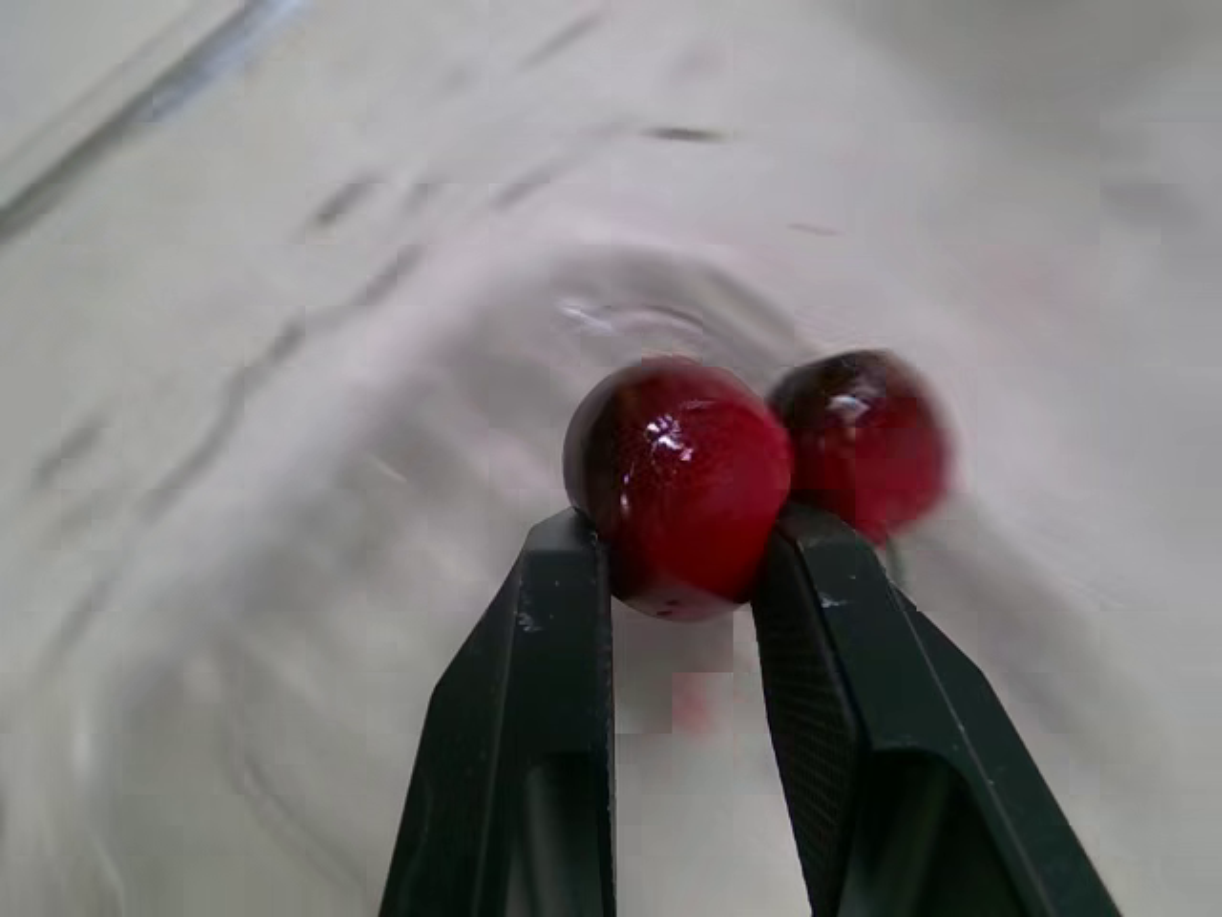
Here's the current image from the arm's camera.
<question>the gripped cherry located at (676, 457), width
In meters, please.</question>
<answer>Around 0.026 m, I'd say.</answer>
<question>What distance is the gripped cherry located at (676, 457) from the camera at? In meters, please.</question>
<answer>Its depth is about 0.079 m.</answer>
